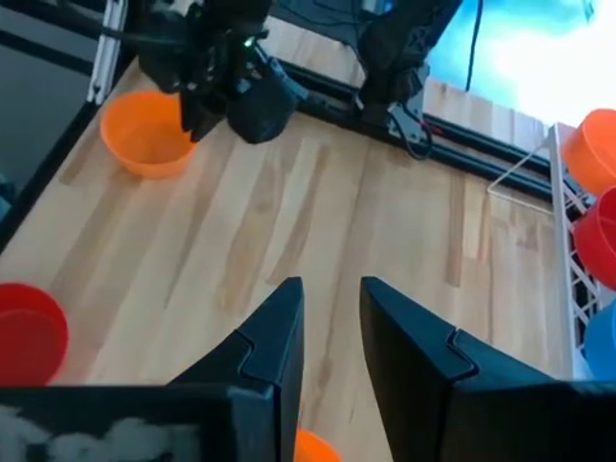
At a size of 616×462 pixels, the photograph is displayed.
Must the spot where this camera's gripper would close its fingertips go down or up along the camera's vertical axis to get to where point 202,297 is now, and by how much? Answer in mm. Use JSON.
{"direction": "down", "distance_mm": 58}

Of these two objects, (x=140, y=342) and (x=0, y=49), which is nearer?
(x=140, y=342)

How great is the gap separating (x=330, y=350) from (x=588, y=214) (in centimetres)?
31.1

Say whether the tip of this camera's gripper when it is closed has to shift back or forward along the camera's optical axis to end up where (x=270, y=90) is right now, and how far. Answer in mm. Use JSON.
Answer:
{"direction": "forward", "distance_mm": 283}

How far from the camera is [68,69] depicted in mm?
1577

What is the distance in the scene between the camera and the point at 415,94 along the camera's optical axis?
647mm

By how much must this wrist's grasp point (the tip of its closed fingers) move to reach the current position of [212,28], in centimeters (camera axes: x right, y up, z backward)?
(-9.1, 19.2, -24.6)

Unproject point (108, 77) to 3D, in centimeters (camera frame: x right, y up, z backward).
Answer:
(-27.1, 20.8, -55.9)

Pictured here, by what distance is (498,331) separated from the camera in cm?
55.4

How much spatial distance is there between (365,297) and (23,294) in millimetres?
423

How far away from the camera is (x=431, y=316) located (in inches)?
3.26

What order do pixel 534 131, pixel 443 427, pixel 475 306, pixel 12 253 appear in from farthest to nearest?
1. pixel 534 131
2. pixel 475 306
3. pixel 12 253
4. pixel 443 427

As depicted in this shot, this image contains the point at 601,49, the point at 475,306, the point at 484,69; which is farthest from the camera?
the point at 601,49

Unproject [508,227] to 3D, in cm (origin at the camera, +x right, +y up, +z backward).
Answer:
(30.6, 0.5, -64.1)

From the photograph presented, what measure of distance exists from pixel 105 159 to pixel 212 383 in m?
0.54

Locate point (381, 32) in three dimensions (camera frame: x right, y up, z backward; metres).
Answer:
(0.098, 0.264, -0.554)

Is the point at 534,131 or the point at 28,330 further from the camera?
the point at 534,131

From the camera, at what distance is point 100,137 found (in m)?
0.54

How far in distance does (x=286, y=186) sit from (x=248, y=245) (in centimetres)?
10.6

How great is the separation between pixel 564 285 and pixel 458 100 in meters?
0.42

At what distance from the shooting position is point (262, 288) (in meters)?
0.50

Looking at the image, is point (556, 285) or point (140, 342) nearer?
point (140, 342)

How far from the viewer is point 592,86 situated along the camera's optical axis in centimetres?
249.6

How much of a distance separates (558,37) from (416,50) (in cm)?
276.2

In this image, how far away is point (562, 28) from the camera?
8.975 ft

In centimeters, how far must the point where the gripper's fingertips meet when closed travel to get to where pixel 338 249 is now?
44.3

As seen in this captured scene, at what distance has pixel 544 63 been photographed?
97.94 inches
